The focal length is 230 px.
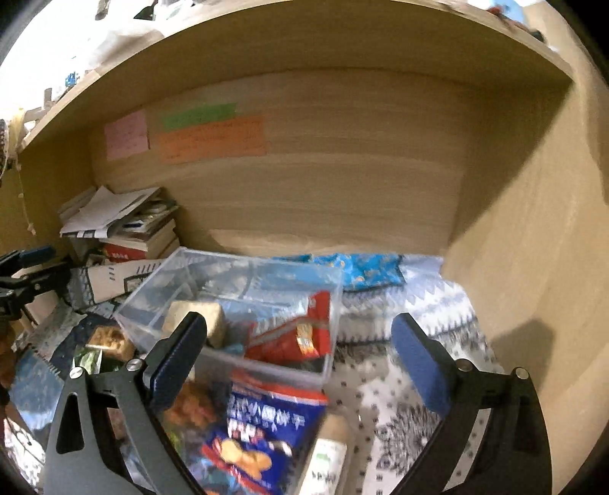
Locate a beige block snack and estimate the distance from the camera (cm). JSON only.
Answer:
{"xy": [215, 318], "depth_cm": 26.6}

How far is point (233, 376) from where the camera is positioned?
19.3 cm

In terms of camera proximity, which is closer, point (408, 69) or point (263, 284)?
point (408, 69)

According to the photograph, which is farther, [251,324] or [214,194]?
[214,194]

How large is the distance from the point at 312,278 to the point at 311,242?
6.2 cm

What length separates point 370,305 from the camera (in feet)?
1.110

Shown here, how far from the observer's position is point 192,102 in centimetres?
29.6

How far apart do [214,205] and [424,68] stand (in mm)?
389

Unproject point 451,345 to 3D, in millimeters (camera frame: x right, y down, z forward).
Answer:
(197, 119, 239)

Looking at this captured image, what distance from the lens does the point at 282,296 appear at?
14.35 inches

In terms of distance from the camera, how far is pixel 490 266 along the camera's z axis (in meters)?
0.219

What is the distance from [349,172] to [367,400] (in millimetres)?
299

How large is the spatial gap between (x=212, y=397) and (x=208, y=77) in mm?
392

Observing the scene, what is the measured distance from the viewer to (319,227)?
1.255ft

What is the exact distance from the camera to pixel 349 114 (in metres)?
0.280

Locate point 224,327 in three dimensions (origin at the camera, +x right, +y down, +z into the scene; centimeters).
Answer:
(-9.7, 9.7, 28.5)

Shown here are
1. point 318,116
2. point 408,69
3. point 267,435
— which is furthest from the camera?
point 318,116

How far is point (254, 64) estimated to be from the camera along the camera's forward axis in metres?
0.207
